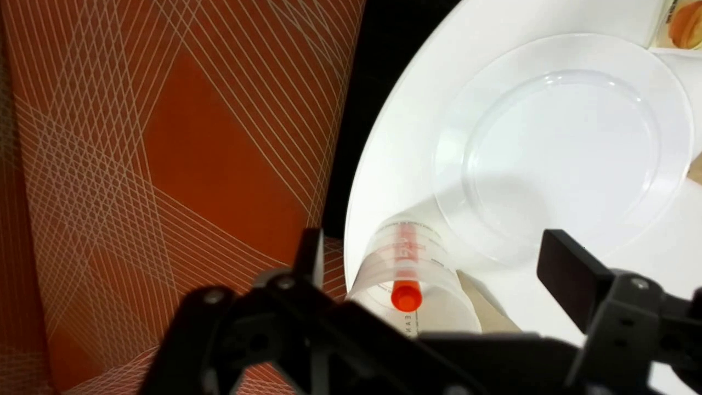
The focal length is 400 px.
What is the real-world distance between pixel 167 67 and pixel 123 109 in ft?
0.333

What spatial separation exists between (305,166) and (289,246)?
0.151m

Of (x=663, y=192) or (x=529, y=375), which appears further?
(x=663, y=192)

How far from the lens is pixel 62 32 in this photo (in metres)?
0.574

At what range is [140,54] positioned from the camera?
0.575 meters

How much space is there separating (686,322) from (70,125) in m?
0.757

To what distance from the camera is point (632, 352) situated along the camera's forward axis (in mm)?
82

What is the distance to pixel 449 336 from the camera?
97mm

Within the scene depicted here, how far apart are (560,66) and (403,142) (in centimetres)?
12.1

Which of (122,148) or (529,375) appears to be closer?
(529,375)

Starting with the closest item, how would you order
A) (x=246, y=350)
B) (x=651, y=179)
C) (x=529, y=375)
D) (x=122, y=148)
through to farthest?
(x=529, y=375)
(x=246, y=350)
(x=651, y=179)
(x=122, y=148)

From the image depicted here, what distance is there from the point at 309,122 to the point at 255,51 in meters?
0.126

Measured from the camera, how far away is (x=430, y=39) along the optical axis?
28.6cm

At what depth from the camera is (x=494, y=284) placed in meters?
0.362

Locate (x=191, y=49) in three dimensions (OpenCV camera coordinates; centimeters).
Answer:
(-23.0, -21.2, 56.9)

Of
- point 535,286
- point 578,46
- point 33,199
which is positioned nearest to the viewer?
point 578,46

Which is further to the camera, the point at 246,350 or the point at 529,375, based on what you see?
the point at 246,350

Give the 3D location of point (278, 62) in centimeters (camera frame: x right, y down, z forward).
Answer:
(-10.7, -19.5, 57.5)

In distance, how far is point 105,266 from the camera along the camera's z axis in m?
0.728

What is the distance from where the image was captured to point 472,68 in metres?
0.289

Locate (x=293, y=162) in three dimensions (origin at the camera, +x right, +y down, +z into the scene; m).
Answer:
(-0.097, -0.060, 0.643)

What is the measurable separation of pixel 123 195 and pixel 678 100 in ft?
2.375

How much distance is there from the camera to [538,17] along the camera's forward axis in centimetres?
27.2
